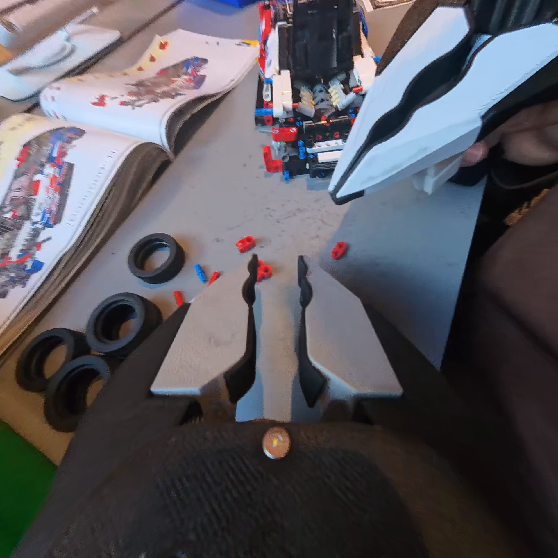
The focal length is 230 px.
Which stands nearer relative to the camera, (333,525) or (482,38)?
(333,525)

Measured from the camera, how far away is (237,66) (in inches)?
13.02

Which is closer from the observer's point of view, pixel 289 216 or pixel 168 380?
pixel 168 380

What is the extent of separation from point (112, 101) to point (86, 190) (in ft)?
0.41

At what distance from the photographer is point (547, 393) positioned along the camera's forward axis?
127 millimetres

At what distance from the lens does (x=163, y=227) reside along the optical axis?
8.65 inches

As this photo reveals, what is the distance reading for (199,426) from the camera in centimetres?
5.3

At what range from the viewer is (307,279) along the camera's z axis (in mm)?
108

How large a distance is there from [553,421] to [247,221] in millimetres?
229

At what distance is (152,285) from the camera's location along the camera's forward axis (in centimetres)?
19.4

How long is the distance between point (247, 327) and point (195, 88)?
1.156 ft

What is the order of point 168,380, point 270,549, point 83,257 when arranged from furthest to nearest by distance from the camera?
point 83,257 > point 168,380 > point 270,549

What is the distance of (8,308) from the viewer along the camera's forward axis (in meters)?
0.18

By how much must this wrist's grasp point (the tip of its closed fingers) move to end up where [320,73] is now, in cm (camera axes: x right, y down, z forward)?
(3.8, -17.3, 6.2)

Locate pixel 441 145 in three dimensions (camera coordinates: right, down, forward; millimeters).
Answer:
(71, -59, 103)

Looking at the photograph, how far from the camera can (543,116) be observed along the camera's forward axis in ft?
0.43

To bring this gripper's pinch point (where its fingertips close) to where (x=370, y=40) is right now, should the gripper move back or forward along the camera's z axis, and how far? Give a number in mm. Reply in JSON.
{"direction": "forward", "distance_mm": 166}

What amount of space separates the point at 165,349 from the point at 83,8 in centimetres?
55.3

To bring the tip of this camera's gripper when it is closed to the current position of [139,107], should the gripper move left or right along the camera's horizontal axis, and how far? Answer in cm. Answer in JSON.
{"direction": "left", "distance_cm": 14.7}

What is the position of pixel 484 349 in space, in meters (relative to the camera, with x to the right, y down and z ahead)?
(0.141, 0.048, 0.161)

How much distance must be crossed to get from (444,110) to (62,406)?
25.6 cm

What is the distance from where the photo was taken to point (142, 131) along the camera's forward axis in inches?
9.72

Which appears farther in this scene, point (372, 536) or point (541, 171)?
point (541, 171)

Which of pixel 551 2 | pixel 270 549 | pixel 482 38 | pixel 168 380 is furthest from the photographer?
pixel 482 38

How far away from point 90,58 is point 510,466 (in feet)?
2.35

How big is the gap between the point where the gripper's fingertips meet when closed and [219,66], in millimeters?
352

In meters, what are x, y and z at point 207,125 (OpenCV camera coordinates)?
(-0.086, -0.183, 0.280)
